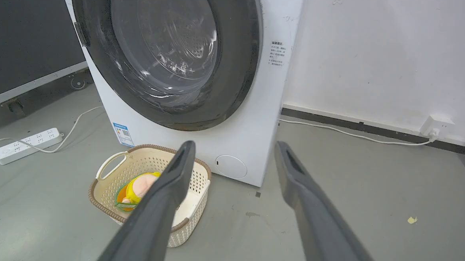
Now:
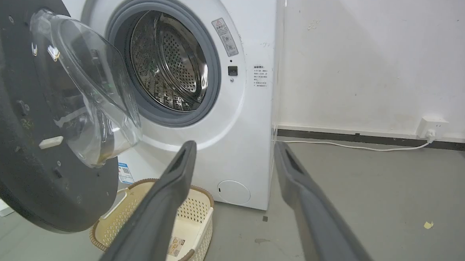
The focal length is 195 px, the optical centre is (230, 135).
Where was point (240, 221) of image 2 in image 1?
[234, 194]
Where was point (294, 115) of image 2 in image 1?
[301, 95]
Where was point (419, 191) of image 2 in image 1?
[410, 187]
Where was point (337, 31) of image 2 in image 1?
[364, 10]
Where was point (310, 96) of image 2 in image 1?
[321, 78]
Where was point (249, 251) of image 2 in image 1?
[239, 223]
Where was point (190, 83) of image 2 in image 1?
[197, 48]
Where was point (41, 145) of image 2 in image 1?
moved
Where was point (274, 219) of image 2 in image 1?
[267, 195]
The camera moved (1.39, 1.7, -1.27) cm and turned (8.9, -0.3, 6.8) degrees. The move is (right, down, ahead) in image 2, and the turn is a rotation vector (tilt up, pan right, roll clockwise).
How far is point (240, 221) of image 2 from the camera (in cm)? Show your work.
Same point in image 1: (234, 194)
Lens distortion: small
Corrected for the turn = (234, 194) rotated by (-8.9, 0.3, -6.8) degrees = (245, 228)
Shift in y = 228 - 221 = 7 px, too small to triangulate
Depth by eye: about 65.4 cm
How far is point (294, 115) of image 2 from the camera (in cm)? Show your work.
Same point in image 1: (301, 95)
Lens distortion: small
Corrected for the turn = (301, 95) rotated by (-8.9, 0.3, -6.8) degrees = (297, 118)
Shift in x = 297 - 294 = 3 px, too small to triangulate
Depth by eye: about 100.8 cm
